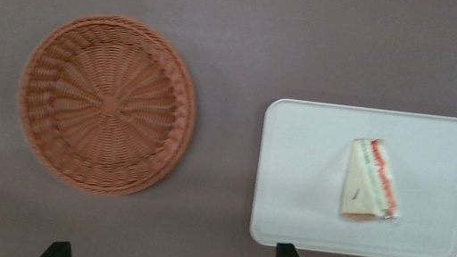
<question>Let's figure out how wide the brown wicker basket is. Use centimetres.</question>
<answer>Looks like 29.2 cm.</answer>
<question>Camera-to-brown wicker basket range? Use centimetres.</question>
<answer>About 60.2 cm from the camera.</answer>
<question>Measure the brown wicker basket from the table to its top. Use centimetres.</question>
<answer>It stands 5.5 cm high.</answer>
